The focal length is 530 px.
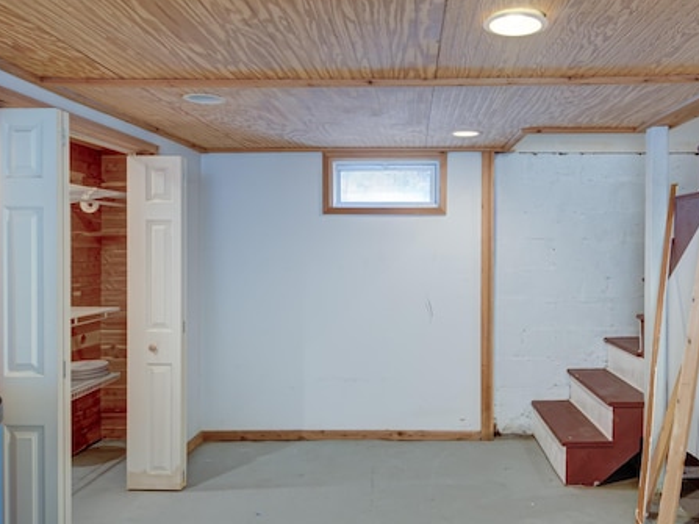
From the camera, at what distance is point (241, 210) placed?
4.01 metres

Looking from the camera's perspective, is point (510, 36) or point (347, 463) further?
point (347, 463)

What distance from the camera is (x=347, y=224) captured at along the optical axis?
3.93m

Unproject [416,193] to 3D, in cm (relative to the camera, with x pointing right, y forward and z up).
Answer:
(51, 394, 52)

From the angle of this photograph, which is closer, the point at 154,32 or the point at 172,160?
the point at 154,32

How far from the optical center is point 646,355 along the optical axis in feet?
9.28

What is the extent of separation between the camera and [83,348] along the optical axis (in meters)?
3.95

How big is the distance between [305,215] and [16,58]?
211cm

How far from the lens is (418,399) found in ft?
12.8

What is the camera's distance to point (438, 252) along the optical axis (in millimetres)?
3858

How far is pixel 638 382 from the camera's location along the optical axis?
3.16 metres

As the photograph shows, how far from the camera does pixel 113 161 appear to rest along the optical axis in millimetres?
4016

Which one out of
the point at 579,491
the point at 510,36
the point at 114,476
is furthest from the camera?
the point at 114,476

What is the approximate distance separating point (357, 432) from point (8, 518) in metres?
2.28

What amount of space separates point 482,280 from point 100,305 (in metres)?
2.79

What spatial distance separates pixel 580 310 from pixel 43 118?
3404mm

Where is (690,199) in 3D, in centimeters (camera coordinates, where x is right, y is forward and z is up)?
(188, 272, 34)

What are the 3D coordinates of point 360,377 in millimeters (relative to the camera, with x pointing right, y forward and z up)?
(91, 3940, -860)

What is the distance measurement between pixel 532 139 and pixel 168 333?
274 cm

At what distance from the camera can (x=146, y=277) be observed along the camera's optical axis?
330 cm

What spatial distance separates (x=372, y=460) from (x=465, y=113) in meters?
2.29

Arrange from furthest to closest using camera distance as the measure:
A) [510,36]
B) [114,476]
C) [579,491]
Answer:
1. [114,476]
2. [579,491]
3. [510,36]

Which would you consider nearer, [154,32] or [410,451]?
[154,32]
